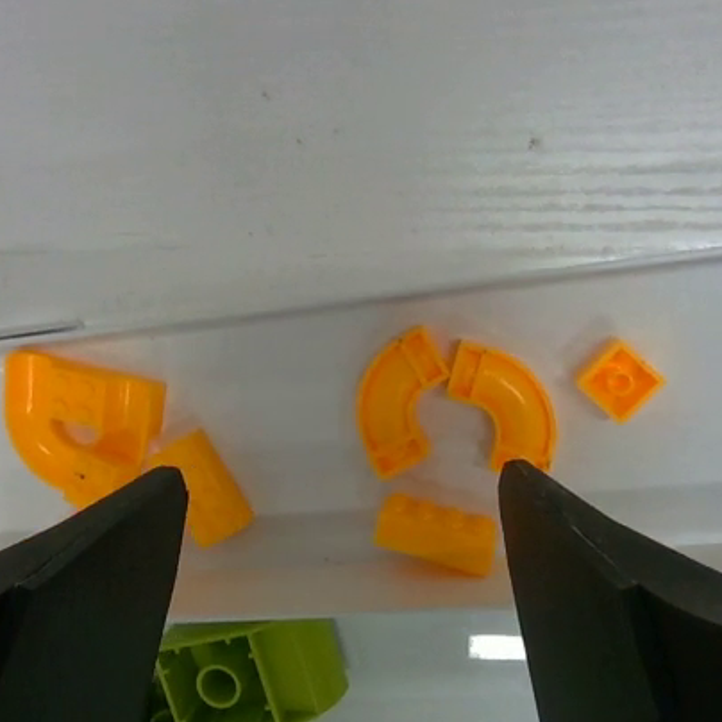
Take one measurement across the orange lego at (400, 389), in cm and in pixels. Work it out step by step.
True span ≈ 4.3 cm
Edges: (380, 475), (415, 327)
Span in pixels = √((415 − 380)² + (475 − 327)²) = 152 px
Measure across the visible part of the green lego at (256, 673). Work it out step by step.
True span ≈ 5.1 cm
Edges: (163, 689), (341, 660)
Span in pixels = √((341 − 163)² + (689 − 660)²) = 180 px
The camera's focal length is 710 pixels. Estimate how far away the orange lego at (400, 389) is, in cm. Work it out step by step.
Depth = focal length × true span / span in pixels = 710 × 4.3 / 152 = 20.1 cm
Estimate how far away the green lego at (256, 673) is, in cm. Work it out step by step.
Depth = focal length × true span / span in pixels = 710 × 5.1 / 180 = 20.1 cm
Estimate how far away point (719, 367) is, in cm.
18.4
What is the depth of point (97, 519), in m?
0.111
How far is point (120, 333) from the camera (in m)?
0.211
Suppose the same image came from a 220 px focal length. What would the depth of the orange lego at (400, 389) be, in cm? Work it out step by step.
Depth = focal length × true span / span in pixels = 220 × 4.3 / 152 = 6.2 cm
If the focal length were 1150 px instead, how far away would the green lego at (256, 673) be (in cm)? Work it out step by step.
Depth = focal length × true span / span in pixels = 1150 × 5.1 / 180 = 32.6 cm
